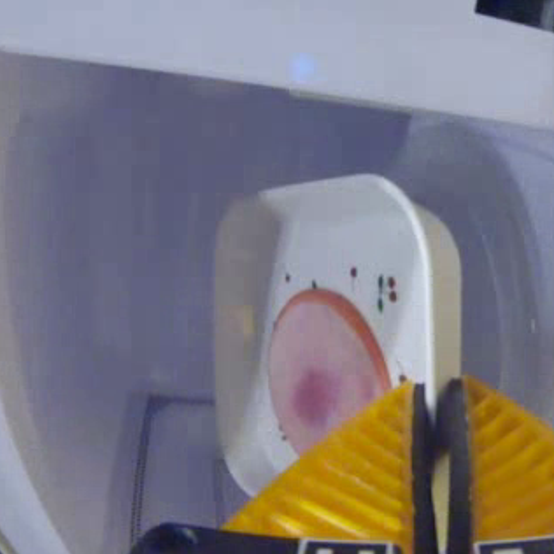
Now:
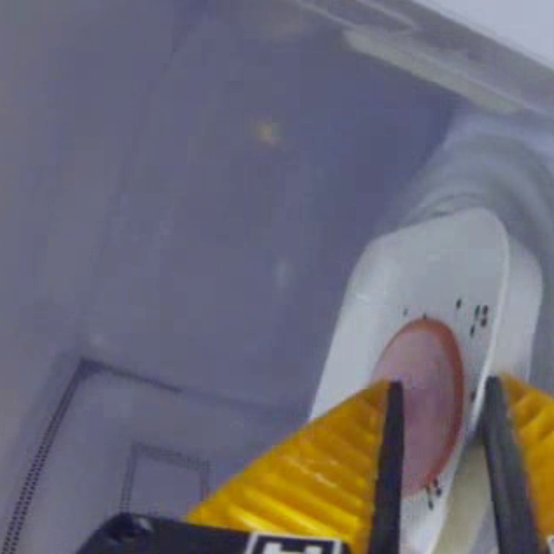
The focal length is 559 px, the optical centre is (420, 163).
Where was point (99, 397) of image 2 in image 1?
[172, 423]
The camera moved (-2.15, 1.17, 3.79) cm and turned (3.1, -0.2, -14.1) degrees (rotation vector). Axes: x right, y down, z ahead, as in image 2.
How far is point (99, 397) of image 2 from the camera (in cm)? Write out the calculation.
In image 1: (172, 423)
Lens distortion: too large to triangulate
Estimated depth ≈ 29.8 cm
